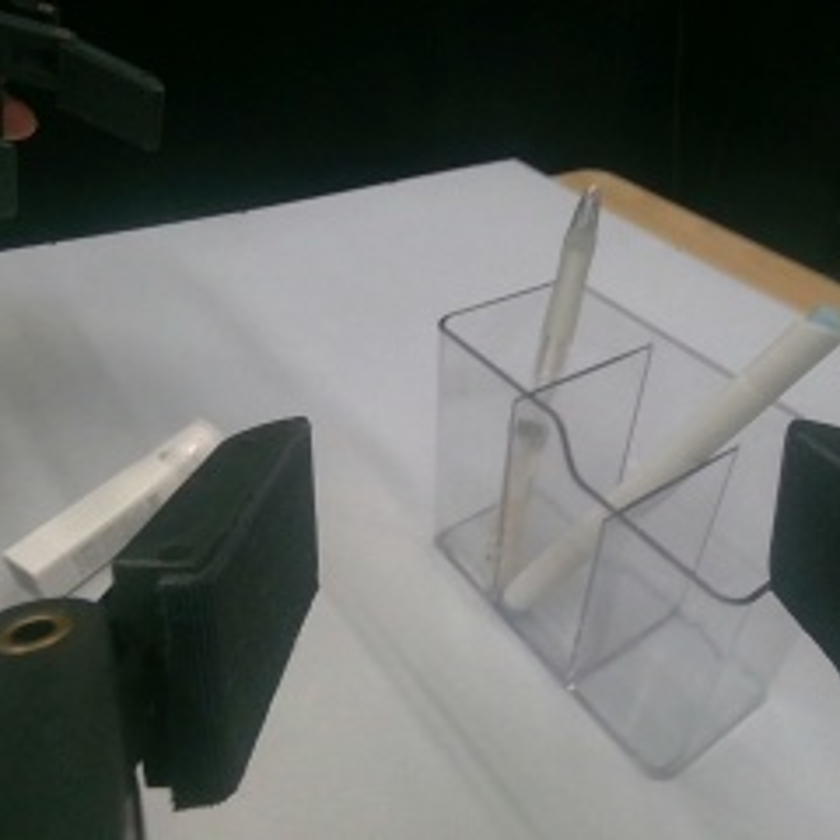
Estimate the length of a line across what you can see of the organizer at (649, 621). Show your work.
Physical size ≈ 14.3 cm
Opposite edges: (616, 306), (616, 740)
Apparent size = 740 - 306 = 434 px
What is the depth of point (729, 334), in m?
0.453
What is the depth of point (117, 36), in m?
0.924
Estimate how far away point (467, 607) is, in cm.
28.4
